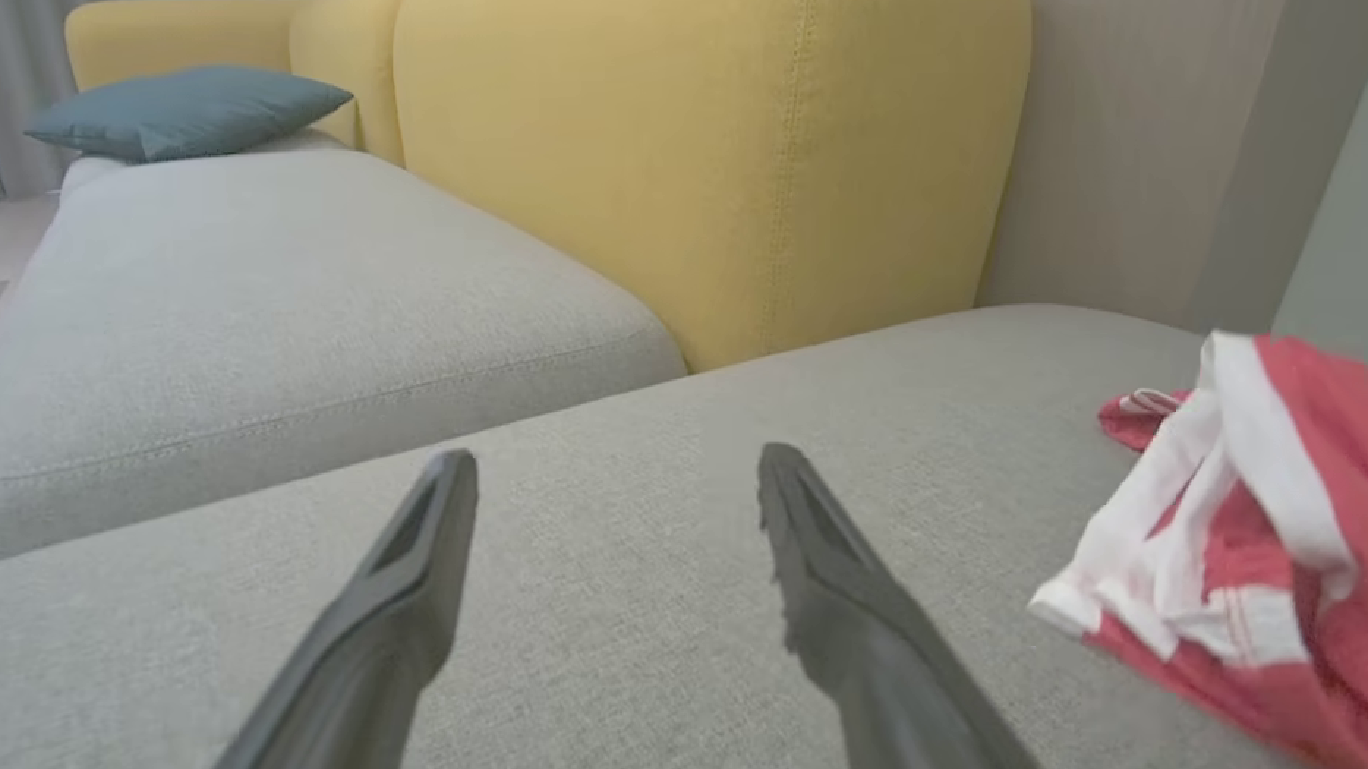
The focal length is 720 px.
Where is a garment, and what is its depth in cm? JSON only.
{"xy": [1307, 571], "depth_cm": 19.7}
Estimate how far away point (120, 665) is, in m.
0.230
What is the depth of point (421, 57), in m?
1.226
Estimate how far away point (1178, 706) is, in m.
0.211
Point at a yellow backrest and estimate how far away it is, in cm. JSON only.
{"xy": [708, 81], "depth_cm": 58.9}
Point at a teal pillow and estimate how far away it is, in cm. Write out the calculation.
Position in the image: (207, 110)
Edge pixels: (26, 129), (350, 96)
Apparent size = √((350 - 26)² + (129 - 96)²) = 326 px
Actual size ≈ 66.0 cm
Distance = focal length × actual size / apparent size = 720 × 66.0 / 326 = 145.8 cm
